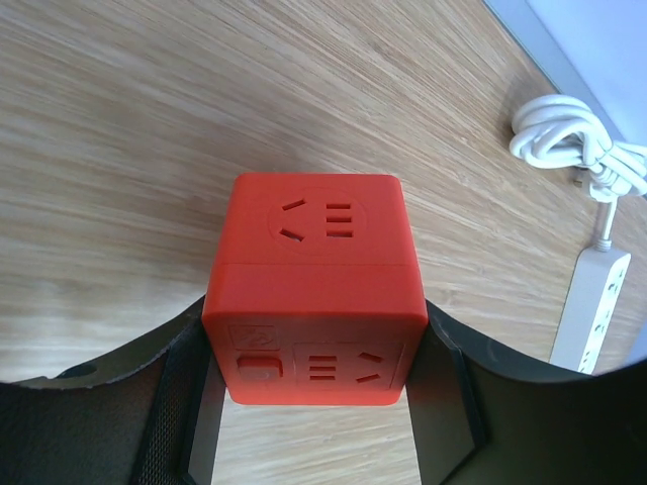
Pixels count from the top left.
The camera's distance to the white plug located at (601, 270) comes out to 387 millimeters.
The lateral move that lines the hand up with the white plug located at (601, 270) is 277 millimeters to the right.
